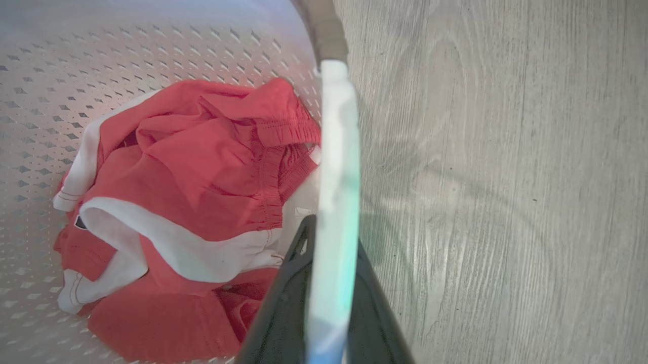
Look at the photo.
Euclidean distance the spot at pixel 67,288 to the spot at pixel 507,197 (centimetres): 35
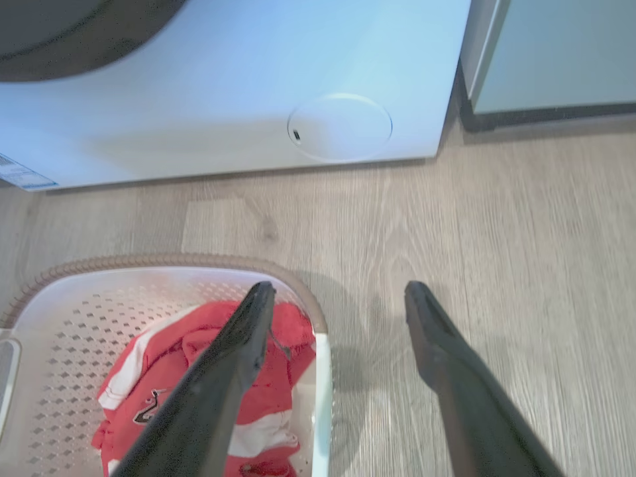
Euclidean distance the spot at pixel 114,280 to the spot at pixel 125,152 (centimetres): 17
